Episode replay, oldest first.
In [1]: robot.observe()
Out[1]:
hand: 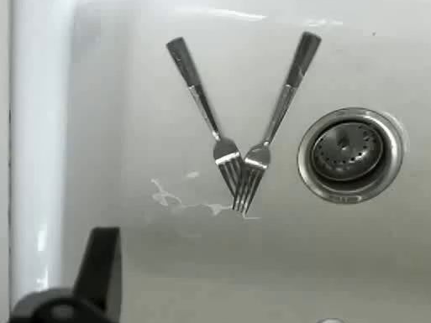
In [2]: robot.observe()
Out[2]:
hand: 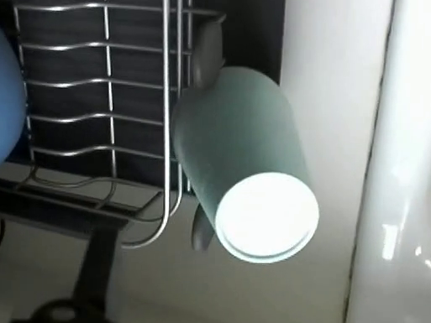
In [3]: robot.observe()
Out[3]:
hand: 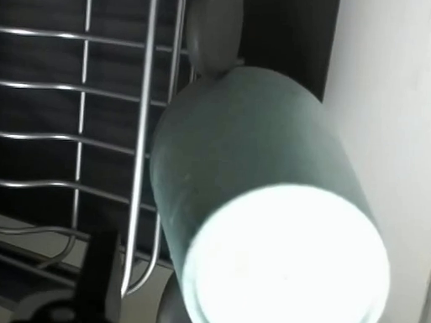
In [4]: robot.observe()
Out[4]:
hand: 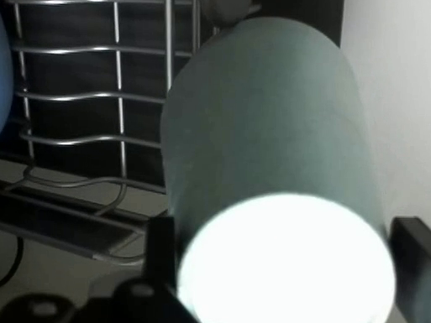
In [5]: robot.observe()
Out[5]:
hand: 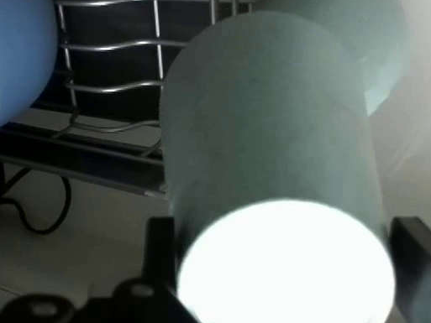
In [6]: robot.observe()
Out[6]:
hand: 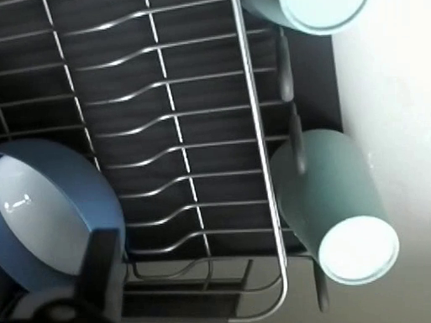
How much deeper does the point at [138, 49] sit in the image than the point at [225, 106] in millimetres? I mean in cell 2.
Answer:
101
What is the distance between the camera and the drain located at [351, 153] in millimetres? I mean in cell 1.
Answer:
576
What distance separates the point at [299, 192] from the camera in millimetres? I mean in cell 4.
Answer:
152
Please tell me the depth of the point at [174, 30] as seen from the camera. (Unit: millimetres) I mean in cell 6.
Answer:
515
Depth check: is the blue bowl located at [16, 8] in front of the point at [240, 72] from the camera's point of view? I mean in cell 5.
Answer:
No.
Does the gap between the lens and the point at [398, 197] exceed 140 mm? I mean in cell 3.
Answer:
Yes.
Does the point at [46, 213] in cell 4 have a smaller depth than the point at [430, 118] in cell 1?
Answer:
Yes.
